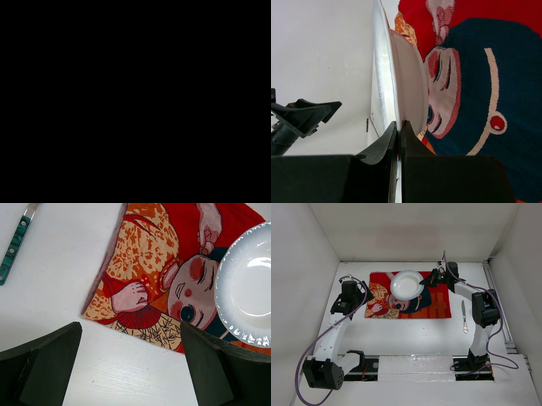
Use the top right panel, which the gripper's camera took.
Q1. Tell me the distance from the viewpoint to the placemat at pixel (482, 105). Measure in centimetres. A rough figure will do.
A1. 23

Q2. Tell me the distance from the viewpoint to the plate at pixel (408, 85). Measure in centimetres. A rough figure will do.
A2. 15

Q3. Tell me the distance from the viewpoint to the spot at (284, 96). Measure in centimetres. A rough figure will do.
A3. 67

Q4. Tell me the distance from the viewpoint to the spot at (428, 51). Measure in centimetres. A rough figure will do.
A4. 33

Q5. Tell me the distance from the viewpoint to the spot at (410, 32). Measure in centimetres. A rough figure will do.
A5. 38

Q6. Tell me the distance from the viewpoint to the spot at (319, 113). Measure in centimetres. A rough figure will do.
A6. 38

